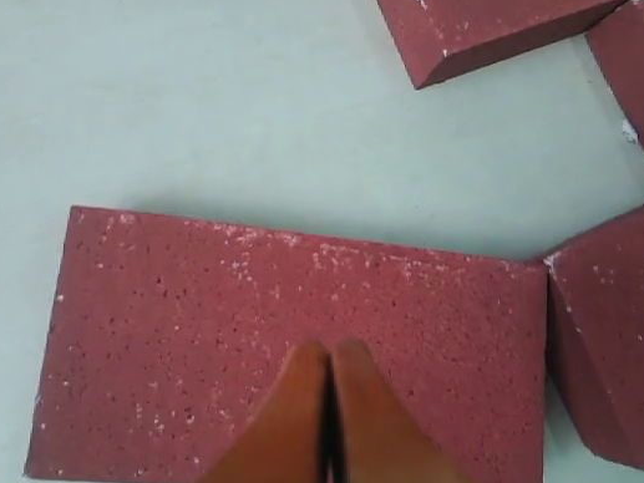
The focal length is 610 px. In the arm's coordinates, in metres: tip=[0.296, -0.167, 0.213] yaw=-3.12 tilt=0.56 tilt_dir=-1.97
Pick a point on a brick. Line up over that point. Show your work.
Brick: at (635, 360)
Spot straight below the gripper: (233, 348)
Offset right in the picture ~ 0.206 m
Offset up in the picture ~ -0.006 m
Picture right, in the arm's axes = (cos(yaw), sin(yaw)) = (cos(-3.12), sin(-3.12)) = (-1.000, -0.022)
Picture up, in the arm's axes = (-sin(yaw), cos(yaw)) = (0.022, -1.000)
Move = offset right * picture right + offset up * picture up = 0.206 * (-1.000, -0.022) + (-0.006) * (0.022, -1.000) = (-0.206, 0.001) m
Goal = tip + move = (0.296, -0.167) + (-0.206, 0.001) = (0.090, -0.166) m
Length of the move = sqrt((-0.206)**2 + 0.001**2) = 0.206 m
Lined up before moving (within 0.02 m)? 0.206 >= 0.02, so no
